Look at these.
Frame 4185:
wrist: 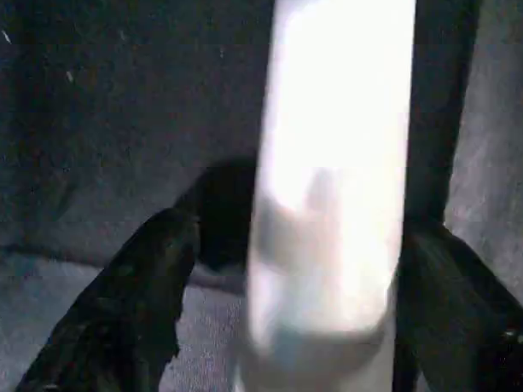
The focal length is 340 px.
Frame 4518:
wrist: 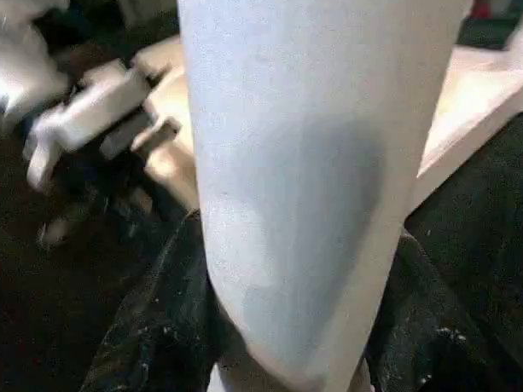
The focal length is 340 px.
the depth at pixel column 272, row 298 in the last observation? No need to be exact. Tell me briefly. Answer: 66 mm.
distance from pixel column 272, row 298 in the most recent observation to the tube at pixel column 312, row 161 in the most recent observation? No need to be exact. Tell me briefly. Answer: About 30 mm.
